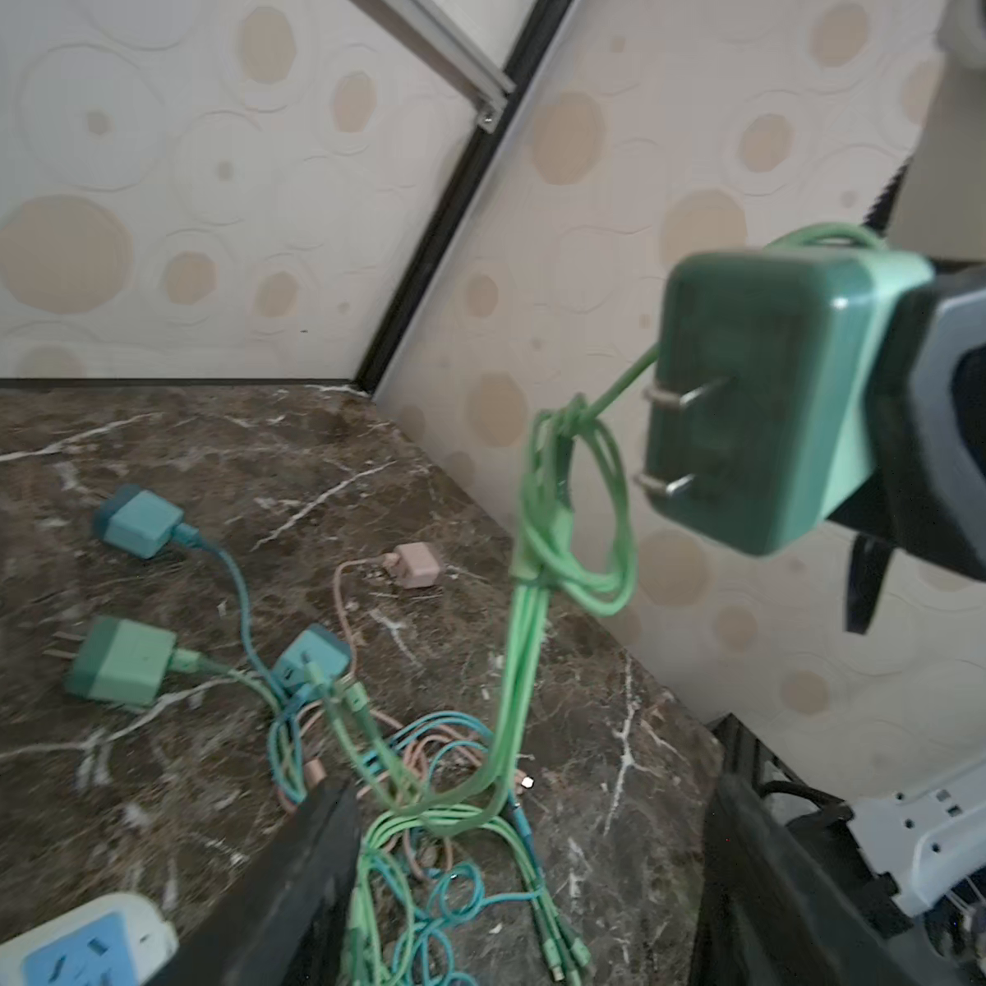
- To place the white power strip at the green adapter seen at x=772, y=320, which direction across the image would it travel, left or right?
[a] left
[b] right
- [b]
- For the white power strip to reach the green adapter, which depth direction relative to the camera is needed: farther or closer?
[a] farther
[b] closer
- [b]
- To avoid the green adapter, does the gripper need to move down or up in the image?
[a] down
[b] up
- [a]
